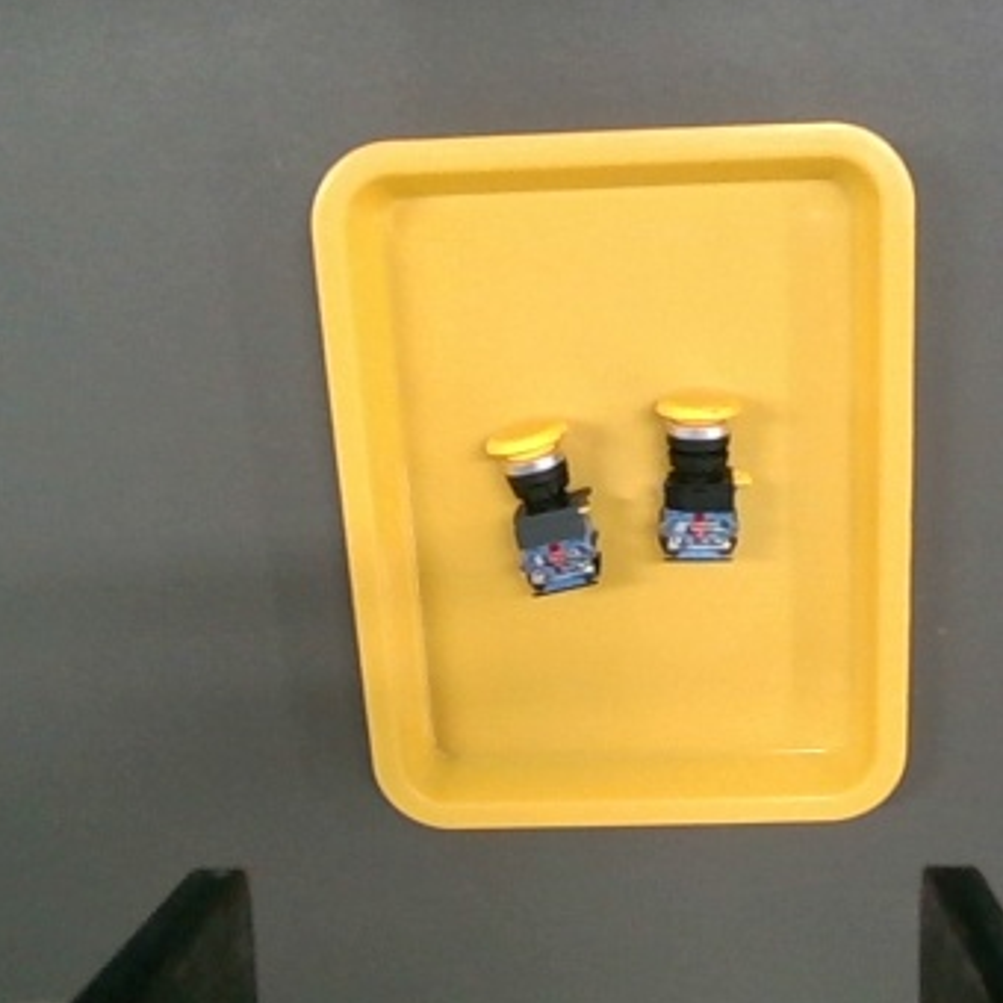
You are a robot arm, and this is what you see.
The yellow tray — how wide is it in reality? Measure in centimetres.

26.5 cm

